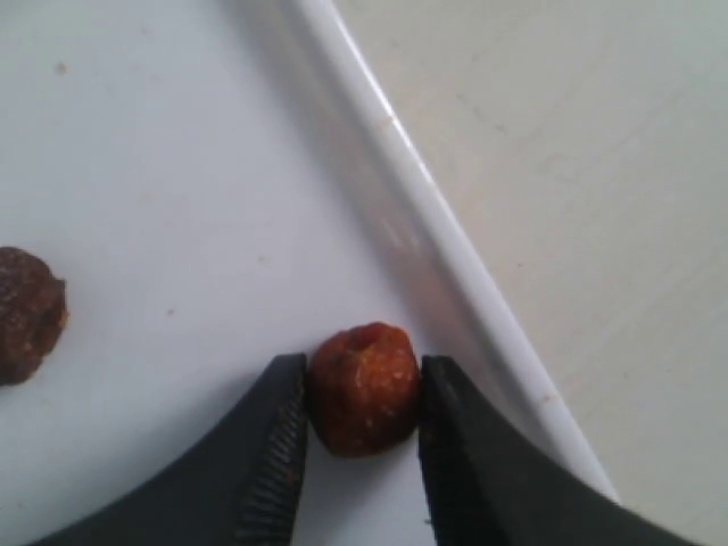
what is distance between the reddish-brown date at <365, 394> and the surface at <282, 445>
1.9 centimetres.
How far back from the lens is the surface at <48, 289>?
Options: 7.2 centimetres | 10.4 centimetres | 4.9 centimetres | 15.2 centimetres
10.4 centimetres
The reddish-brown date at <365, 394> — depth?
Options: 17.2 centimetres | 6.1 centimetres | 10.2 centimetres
10.2 centimetres
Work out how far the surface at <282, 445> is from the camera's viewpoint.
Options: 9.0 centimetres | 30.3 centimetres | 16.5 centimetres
9.0 centimetres
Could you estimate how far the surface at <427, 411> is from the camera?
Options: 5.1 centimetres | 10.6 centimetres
10.6 centimetres
